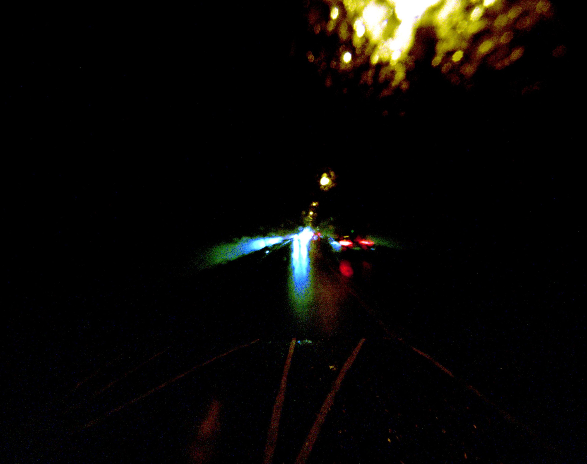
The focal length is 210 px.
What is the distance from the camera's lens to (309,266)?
9.97m

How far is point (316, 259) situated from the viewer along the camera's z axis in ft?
41.2

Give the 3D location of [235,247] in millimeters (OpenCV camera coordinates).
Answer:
(-3524, 801, 12247)

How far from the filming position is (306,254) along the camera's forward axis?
15.4 m

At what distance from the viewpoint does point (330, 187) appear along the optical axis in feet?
49.8

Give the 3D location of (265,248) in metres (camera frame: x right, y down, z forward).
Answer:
(-2.85, 1.40, 19.88)

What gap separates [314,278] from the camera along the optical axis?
7369 millimetres

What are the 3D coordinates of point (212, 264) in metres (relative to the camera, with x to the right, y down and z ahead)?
(-3.40, 1.26, 8.49)

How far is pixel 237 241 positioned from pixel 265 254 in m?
2.69

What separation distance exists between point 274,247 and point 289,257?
8446 millimetres

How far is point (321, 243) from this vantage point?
26.4 m

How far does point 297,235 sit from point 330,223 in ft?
38.7

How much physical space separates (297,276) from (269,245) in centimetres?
1594

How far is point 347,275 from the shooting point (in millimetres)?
7592

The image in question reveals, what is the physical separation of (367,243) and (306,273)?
2905mm

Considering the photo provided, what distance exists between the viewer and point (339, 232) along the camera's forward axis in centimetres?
3744

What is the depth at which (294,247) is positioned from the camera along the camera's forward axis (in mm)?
21758
